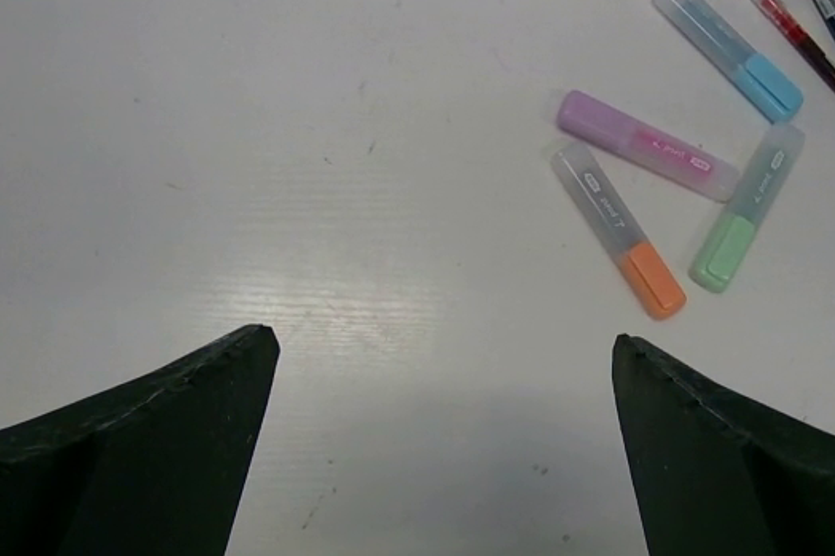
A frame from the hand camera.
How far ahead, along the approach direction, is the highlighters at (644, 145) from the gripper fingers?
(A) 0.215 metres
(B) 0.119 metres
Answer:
A
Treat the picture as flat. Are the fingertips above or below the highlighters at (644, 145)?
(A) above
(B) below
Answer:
B
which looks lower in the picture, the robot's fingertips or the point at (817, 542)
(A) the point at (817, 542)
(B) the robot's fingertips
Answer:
A
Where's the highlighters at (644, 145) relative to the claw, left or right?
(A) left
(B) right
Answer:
B
